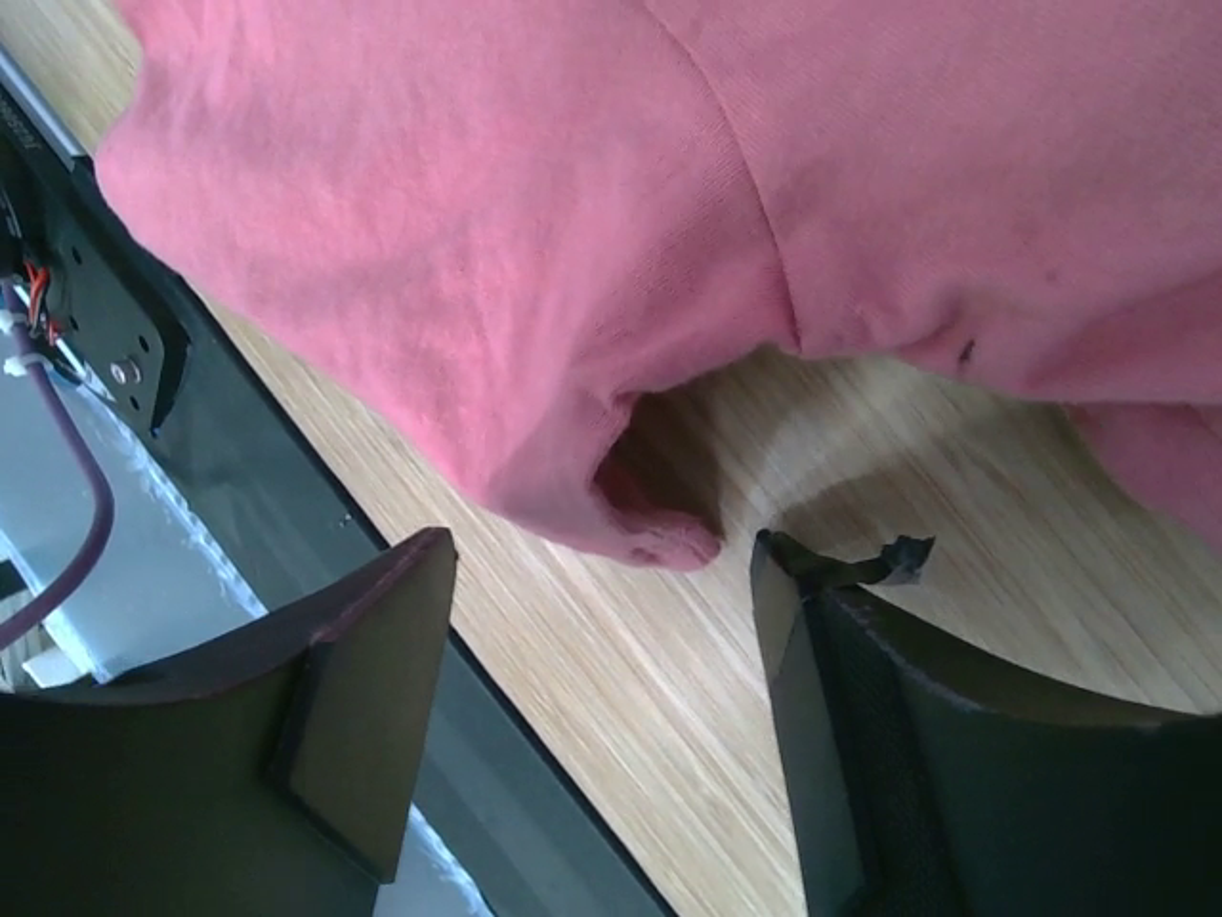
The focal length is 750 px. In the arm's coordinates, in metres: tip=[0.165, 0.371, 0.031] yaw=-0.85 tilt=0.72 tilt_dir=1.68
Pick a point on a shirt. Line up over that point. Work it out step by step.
Shirt: at (640, 526)
Spot straight below the gripper: (656, 503)
Offset right in the image: about 0.011 m, after correcting for the viewing angle (in raw pixels, the point is left of the landing spot)
Offset up in the image: about 0.011 m, after correcting for the viewing angle (in raw pixels, the point is below the landing spot)
Image right, in the arm's axes = (cos(yaw), sin(yaw)) = (cos(-0.85), sin(-0.85)) = (0.660, -0.751)
Image up, in the arm's axes = (-sin(yaw), cos(yaw)) = (0.751, 0.660)
Move = offset right * image right + offset up * image up = 0.011 * (0.660, -0.751) + 0.011 * (0.751, 0.660) = (0.016, -0.001) m
New position = tip + move = (0.165, 0.371) + (0.016, -0.001) = (0.181, 0.370) m
Distance to move = sqrt(0.016^2 + (-0.001)^2) = 0.016 m
Lined up already (within 0.02 m)? 0.016 < 0.02, so yes
